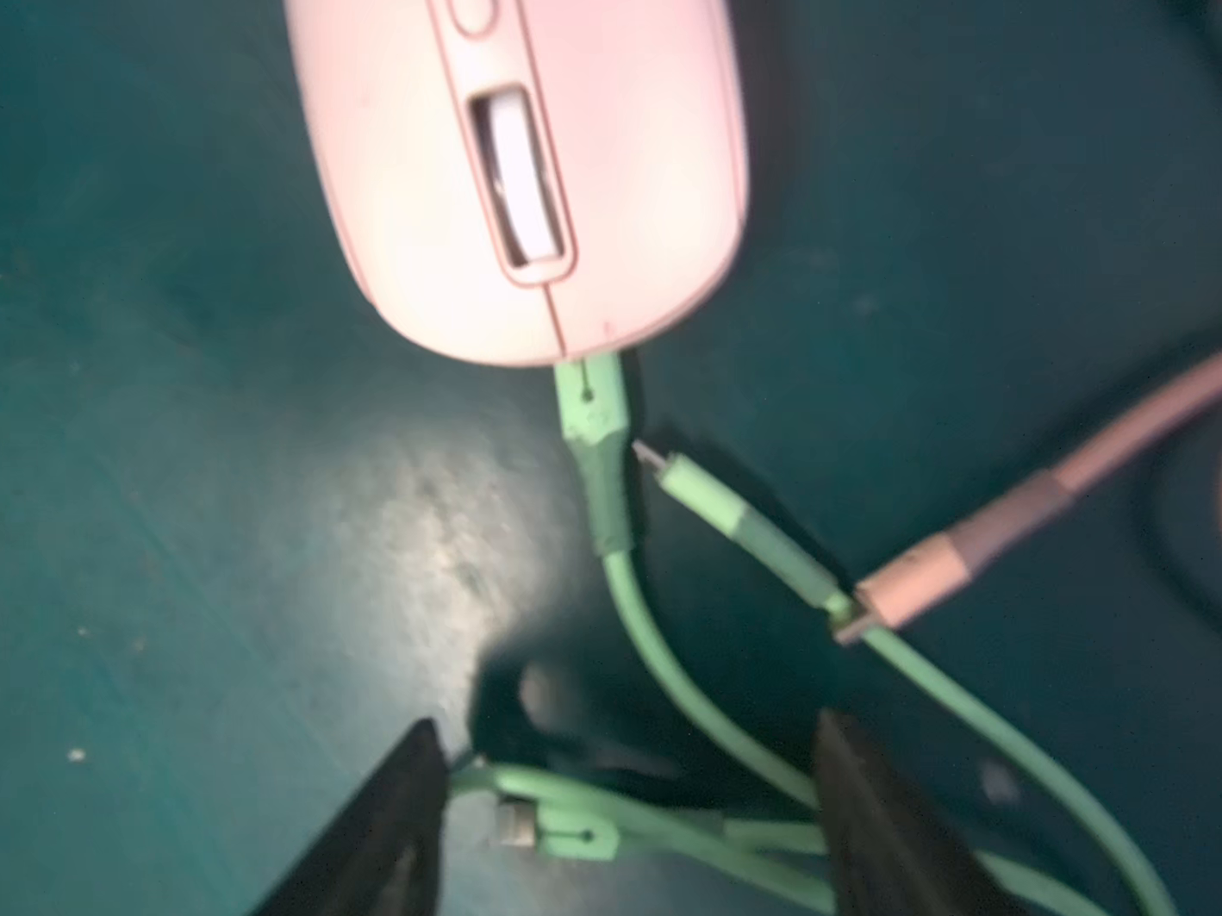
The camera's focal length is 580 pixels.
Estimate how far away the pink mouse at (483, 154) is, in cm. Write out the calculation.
Actual span ≈ 5.9 cm
Opposite edges: (315, 154), (745, 154)
Span in the image = 745 - 315 = 430 px
Depth = focal length * actual span / span in the image = 580 * 5.9 / 430 = 8.0 cm
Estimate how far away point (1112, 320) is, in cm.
9.2
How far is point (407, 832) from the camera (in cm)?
7.9
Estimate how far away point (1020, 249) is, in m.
0.093
